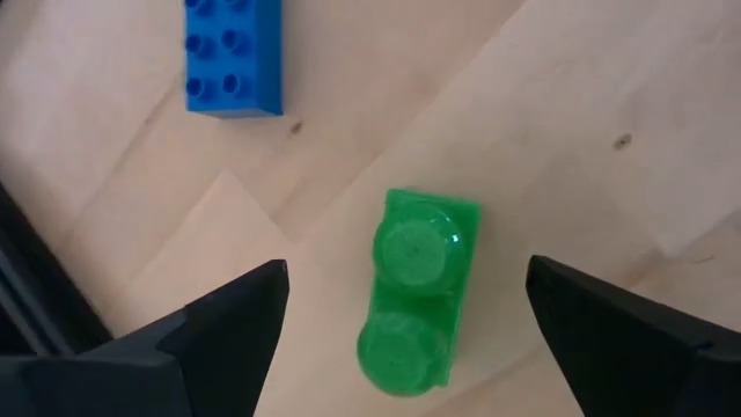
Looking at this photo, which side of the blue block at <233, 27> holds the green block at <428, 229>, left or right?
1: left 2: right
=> 2
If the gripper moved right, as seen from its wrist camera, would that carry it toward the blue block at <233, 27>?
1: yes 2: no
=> 2
